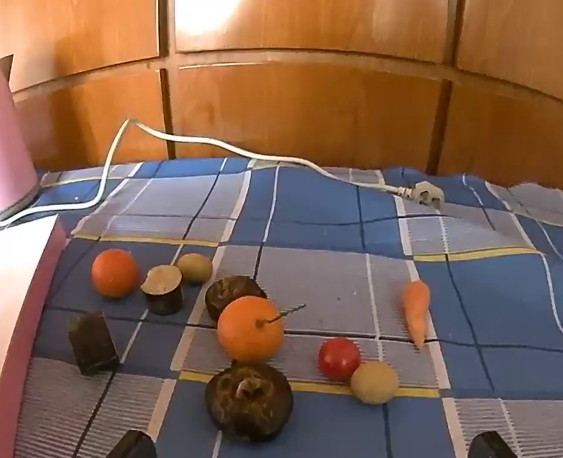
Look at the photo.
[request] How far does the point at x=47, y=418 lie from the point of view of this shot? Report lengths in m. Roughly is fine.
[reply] Approximately 0.18 m.
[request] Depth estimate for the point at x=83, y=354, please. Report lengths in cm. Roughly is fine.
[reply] Its depth is about 20 cm.
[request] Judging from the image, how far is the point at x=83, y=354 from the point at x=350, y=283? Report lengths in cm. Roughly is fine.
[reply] They're about 21 cm apart.
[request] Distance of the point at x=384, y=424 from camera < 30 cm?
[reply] yes
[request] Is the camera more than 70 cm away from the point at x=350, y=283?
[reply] no
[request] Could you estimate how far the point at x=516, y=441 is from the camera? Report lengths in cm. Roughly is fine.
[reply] About 17 cm from the camera.
